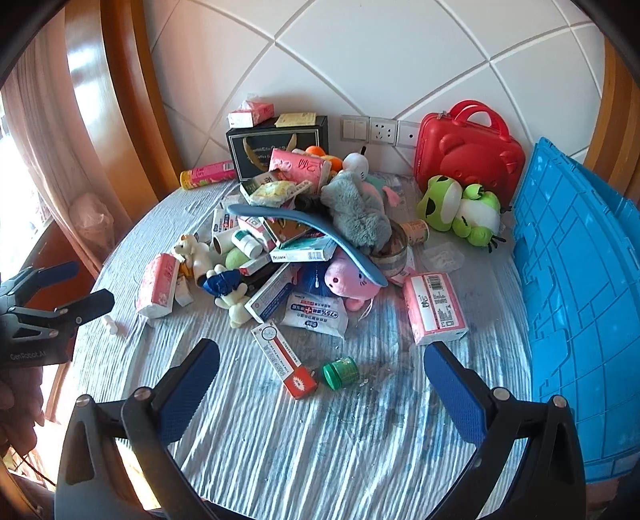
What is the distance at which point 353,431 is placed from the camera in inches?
12.01

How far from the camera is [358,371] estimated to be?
33.2 centimetres

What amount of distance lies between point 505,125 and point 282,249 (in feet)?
2.038

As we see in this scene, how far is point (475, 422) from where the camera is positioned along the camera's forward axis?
0.200 feet

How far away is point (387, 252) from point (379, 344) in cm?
15.3

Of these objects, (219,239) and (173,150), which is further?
(173,150)

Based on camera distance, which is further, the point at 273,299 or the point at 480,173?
the point at 480,173

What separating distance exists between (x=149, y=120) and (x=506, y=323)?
1174 millimetres

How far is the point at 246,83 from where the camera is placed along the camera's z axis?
573 millimetres

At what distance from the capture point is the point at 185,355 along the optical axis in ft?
1.268

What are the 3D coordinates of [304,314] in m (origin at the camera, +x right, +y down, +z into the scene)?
(-0.025, 0.071, 0.410)

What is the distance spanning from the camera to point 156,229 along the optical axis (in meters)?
0.627

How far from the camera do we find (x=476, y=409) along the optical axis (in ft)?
0.203

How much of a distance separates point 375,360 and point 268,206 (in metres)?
0.298

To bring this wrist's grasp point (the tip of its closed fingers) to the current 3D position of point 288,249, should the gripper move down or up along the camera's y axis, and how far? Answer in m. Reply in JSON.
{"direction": "up", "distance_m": 0.074}

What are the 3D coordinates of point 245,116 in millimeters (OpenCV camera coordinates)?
(-201, -421, 550)

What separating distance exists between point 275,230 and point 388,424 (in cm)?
36.4

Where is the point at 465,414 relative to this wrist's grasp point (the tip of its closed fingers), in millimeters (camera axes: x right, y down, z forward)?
(53, 16, -61)

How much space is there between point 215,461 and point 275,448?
4.07 inches

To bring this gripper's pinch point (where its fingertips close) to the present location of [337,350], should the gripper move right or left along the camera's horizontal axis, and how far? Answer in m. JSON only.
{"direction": "right", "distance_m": 0.028}

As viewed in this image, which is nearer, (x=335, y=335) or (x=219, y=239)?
(x=335, y=335)

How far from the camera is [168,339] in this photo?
409 mm

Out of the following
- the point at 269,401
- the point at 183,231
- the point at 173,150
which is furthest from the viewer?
the point at 173,150

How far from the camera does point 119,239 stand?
114.8 centimetres

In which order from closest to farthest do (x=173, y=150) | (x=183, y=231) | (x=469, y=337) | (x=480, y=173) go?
(x=469, y=337), (x=480, y=173), (x=183, y=231), (x=173, y=150)

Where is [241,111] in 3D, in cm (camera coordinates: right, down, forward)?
(-21.6, -44.1, 55.0)

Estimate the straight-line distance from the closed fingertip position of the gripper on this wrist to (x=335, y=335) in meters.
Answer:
0.277
